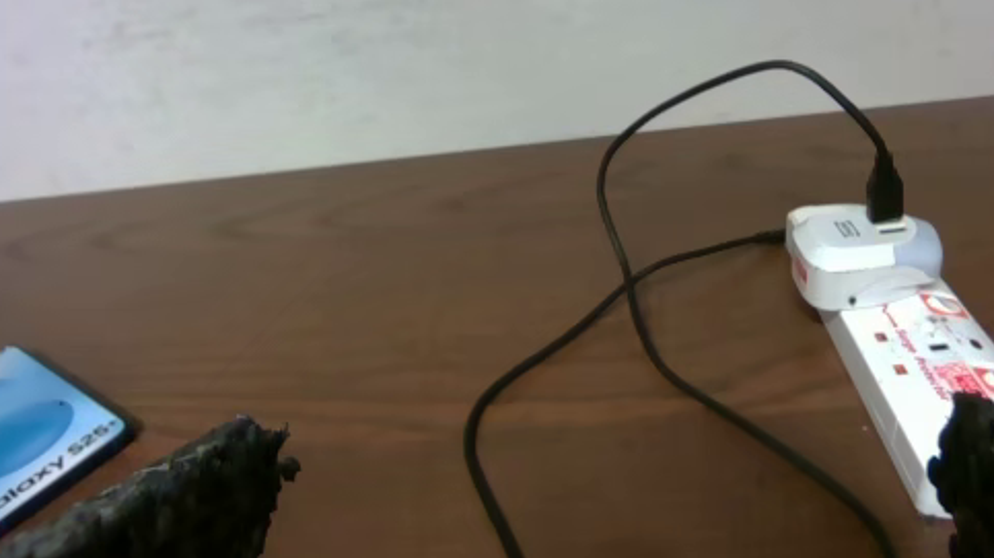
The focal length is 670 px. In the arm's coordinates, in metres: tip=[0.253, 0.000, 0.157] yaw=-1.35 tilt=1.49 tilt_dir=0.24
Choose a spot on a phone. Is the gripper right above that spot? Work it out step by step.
Phone: pixel (29, 429)
Going straight down, the gripper lands: below the picture
Offset right in the picture ≈ -0.317 m
Offset up in the picture ≈ 0.184 m
Picture right, in the arm's axes = (cos(yaw), sin(yaw)) = (cos(-1.35), sin(-1.35)) = (0.219, -0.976)
Picture up, in the arm's axes = (-sin(yaw), cos(yaw)) = (0.976, 0.219)
Move = offset right × picture right + offset up × picture up = -0.317 × (0.219, -0.976) + 0.184 × (0.976, 0.219) = (0.110, 0.350) m
Target = tip + move = (0.253, 0.000) + (0.110, 0.350) = (0.363, 0.350) m
Length of the move = √(0.110² + 0.350²) = 0.367 m
Lined up (within 0.02 m)? 0.367 ≥ 0.02, so no
